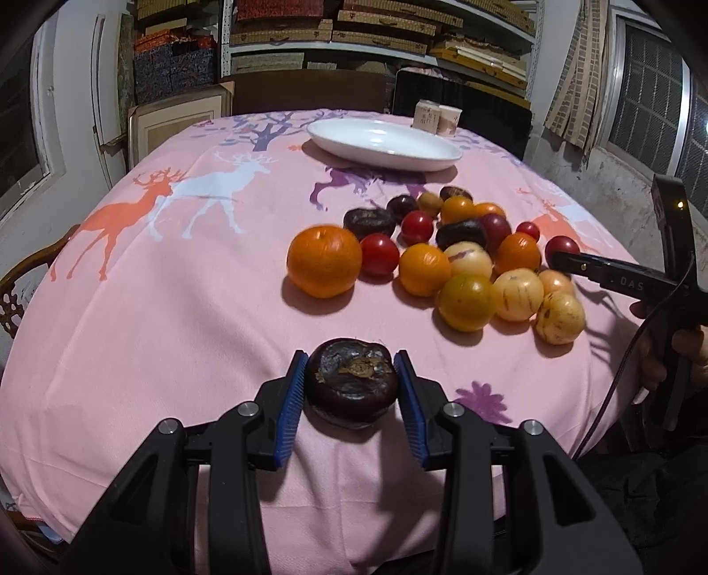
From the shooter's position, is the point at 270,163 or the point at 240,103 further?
the point at 240,103

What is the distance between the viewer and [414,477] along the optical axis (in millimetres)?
96

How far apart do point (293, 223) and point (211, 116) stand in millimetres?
1354

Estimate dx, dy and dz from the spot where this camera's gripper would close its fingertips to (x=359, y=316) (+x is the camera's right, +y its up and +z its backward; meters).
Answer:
(0.006, 0.020, -0.036)

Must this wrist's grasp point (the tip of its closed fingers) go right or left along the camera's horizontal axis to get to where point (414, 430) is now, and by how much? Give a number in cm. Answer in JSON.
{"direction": "right", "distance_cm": 2.0}

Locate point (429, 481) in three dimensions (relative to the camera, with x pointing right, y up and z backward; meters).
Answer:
(0.035, -0.083, -0.094)

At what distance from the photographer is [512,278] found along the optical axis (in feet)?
0.545

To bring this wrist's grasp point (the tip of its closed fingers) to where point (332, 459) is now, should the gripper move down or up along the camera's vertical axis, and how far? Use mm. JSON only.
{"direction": "down", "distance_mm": 35}

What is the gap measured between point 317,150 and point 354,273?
12.12 inches

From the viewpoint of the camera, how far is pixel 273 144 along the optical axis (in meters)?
0.401

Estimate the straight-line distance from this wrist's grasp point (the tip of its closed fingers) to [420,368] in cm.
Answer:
4.1

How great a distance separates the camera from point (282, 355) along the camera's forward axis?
139mm

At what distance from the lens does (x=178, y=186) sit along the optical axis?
0.881ft

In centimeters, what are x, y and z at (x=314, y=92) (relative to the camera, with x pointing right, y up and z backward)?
(-18.8, 105.2, -115.2)

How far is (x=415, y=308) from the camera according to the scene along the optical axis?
0.176 m

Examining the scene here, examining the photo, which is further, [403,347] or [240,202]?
[240,202]

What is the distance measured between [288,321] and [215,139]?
48.3 centimetres

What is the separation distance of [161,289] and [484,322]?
0.216 meters

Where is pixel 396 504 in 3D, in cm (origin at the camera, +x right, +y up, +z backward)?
(2.0, -8.9, -8.7)

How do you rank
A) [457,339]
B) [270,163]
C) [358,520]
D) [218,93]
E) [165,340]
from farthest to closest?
[218,93] → [270,163] → [457,339] → [165,340] → [358,520]

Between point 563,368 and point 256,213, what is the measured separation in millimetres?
284

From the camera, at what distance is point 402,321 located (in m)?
0.167

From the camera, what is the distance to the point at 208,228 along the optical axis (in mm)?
216

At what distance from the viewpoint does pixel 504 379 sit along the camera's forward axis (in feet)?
0.445

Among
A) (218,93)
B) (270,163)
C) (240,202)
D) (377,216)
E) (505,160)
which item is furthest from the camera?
(218,93)

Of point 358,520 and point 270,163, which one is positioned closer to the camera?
point 358,520

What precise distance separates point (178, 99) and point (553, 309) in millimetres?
1677
